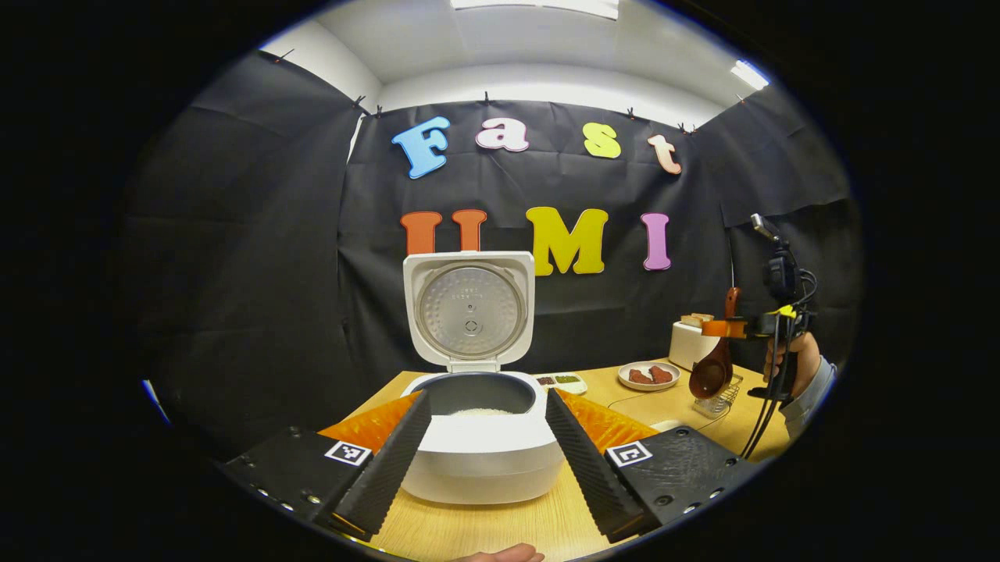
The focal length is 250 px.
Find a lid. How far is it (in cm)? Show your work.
Position in the image: (470, 287)
Edges: (407, 311), (533, 311)
Apparent size = 533 - 407 = 126 px
True size: about 21.6 cm
Depth = focal length * true size / apparent size = 250 * 21.6 / 126 = 42.9 cm
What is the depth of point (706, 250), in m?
0.789
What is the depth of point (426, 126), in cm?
81.3
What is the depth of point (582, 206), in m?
0.849
